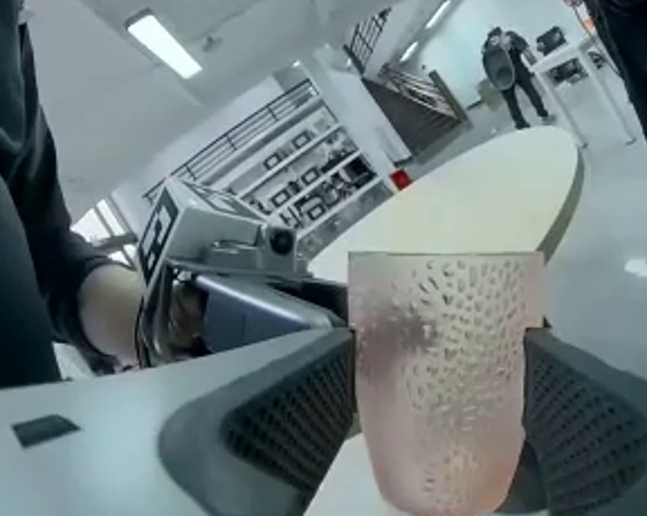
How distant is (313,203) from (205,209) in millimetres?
4172

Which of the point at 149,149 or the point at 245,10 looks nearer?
the point at 245,10

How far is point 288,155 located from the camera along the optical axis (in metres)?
4.226

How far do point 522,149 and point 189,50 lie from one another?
3.284 metres

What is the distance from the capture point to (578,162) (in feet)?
1.293

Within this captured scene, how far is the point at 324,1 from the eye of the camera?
3.441 metres

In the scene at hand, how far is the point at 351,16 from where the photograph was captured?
12.951 ft

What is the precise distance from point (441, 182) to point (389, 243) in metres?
0.294

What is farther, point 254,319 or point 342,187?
point 342,187

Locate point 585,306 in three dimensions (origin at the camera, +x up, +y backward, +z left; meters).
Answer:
(-0.250, -1.082, -0.973)

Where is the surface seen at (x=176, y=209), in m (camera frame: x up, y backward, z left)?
(0.026, -0.215, 0.091)

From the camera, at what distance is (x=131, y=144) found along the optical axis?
447.7cm

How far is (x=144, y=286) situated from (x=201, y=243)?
0.051 meters

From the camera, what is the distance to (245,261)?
8.86 inches

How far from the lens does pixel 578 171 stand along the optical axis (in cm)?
38.3

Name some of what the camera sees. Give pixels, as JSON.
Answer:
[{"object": "cup", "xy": [441, 380]}]

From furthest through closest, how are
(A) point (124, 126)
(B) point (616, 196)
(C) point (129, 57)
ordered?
(A) point (124, 126) > (C) point (129, 57) > (B) point (616, 196)

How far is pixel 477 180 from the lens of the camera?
0.692 m
